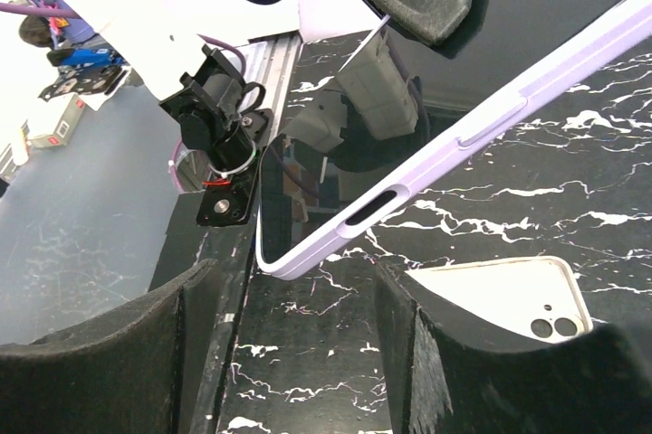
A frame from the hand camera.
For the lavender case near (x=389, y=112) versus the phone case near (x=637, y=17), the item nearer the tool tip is the lavender case.
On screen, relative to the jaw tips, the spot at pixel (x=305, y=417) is lower.
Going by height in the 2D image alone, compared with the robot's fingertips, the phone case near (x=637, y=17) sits higher.
